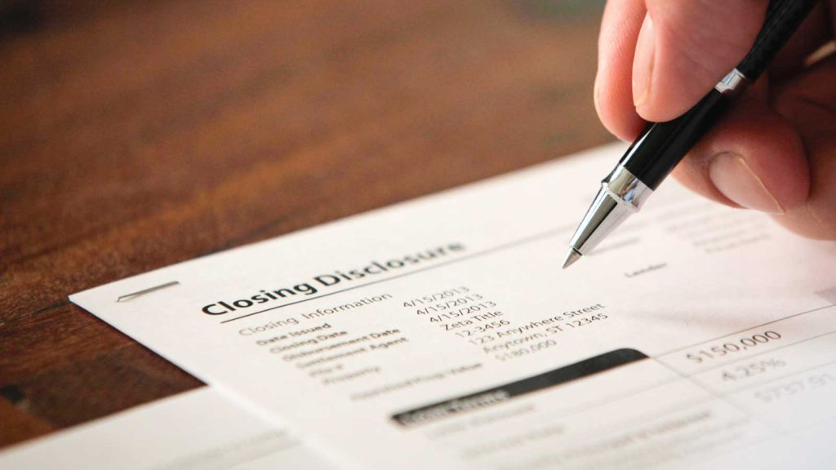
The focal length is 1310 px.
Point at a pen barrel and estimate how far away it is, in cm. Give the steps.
Position in the image: (671, 140)
Edges: (632, 173), (725, 96)
Span in the image = √((725 − 632)² + (173 − 96)²) = 121 px
Physical span ≈ 3.3 cm
Depth = focal length × physical span / span in the image = 1310 × 3.3 / 121 = 35.7 cm
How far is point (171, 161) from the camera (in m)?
0.462
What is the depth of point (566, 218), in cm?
39.9
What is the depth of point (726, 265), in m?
0.365
